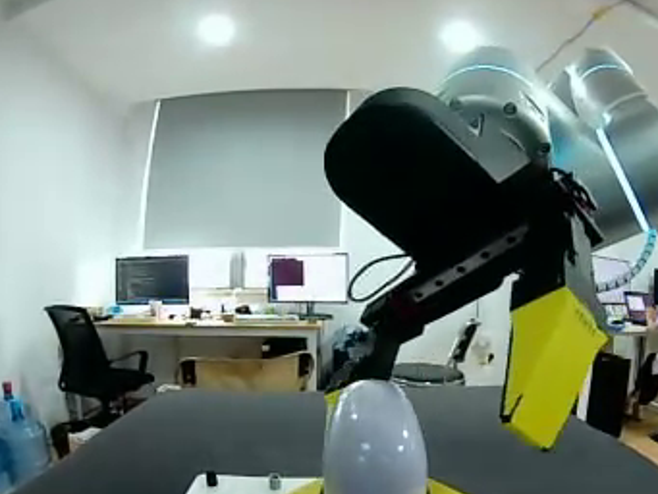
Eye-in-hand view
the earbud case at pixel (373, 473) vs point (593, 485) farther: point (593, 485)
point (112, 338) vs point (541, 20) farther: point (112, 338)
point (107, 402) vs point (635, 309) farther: point (635, 309)
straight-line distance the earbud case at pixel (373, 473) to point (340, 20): 8.4 ft
